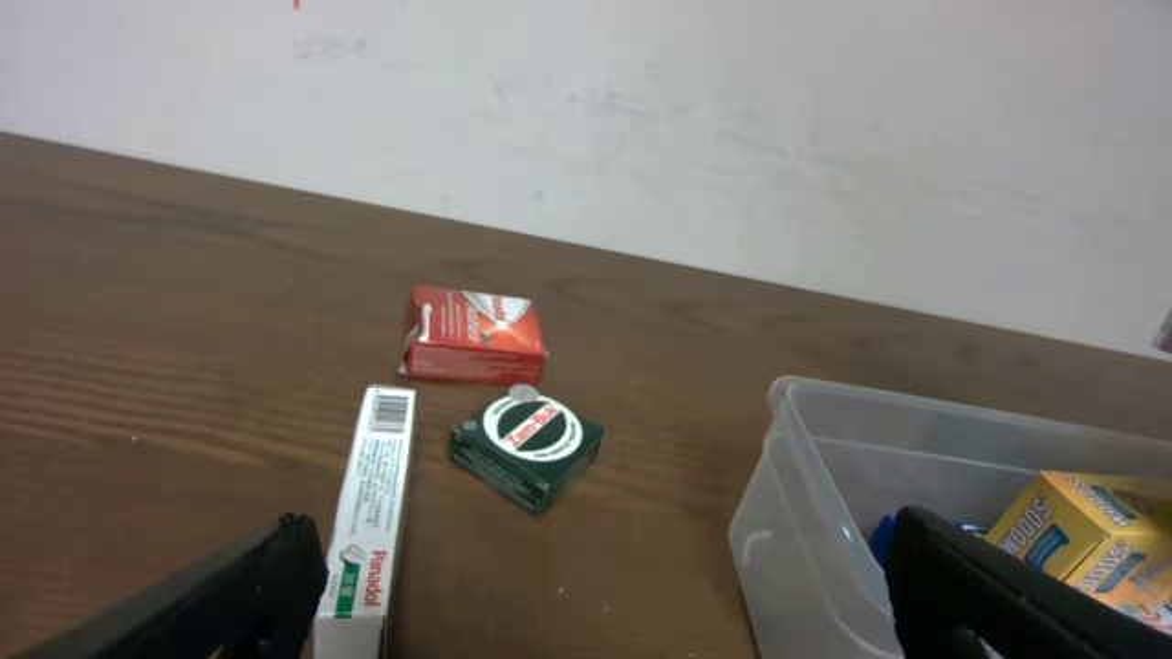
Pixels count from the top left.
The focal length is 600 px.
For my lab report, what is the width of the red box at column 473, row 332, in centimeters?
8.8 centimeters
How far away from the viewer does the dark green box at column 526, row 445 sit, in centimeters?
31.9 centimeters
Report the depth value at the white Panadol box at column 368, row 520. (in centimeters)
22.6 centimeters
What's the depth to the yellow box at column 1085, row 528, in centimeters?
28.2 centimeters
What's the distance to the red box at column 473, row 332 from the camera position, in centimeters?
38.5 centimeters
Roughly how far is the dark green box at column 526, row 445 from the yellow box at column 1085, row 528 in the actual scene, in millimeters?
276 millimeters
